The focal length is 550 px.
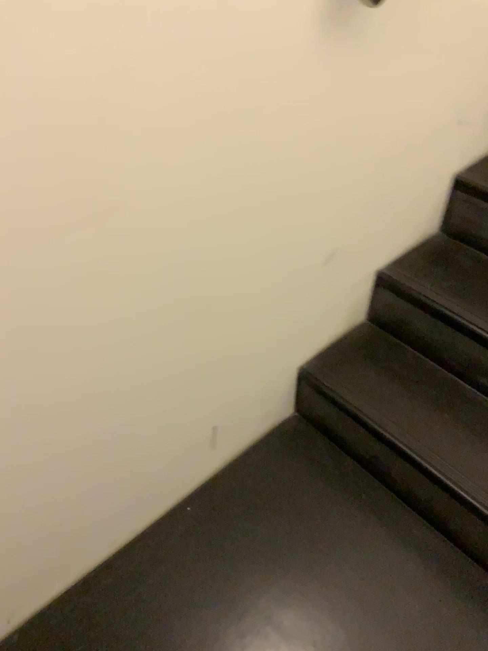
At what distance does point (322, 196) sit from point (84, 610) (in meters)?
0.97

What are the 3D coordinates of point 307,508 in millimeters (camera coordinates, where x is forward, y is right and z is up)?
(1292, 153, -449)

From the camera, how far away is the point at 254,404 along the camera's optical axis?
1317 mm

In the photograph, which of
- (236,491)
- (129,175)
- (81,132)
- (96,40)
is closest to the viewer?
(96,40)

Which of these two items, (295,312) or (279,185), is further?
(295,312)

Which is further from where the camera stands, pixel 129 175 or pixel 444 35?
pixel 444 35

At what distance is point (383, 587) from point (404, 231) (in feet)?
2.78

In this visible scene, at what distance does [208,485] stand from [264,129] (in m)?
0.86

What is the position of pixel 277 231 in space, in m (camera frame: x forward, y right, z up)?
(1.02, 0.06, 0.16)

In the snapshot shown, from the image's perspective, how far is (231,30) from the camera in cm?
71

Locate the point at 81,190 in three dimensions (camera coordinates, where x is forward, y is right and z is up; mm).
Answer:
(680, -201, 159)

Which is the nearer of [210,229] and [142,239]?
[142,239]

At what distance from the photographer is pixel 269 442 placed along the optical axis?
56.1 inches

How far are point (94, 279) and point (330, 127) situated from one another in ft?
1.63

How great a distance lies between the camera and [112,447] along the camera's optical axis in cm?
101

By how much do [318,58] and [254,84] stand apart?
0.14 metres

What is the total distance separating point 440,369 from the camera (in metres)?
1.36

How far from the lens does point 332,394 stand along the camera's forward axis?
1336 millimetres

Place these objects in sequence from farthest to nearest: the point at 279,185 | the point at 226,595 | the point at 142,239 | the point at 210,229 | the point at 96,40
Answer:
1. the point at 226,595
2. the point at 279,185
3. the point at 210,229
4. the point at 142,239
5. the point at 96,40

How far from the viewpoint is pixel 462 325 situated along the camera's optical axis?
127 centimetres

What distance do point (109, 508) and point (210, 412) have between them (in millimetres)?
285

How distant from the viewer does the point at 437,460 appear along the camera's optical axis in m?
1.18

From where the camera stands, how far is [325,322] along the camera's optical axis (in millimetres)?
1365
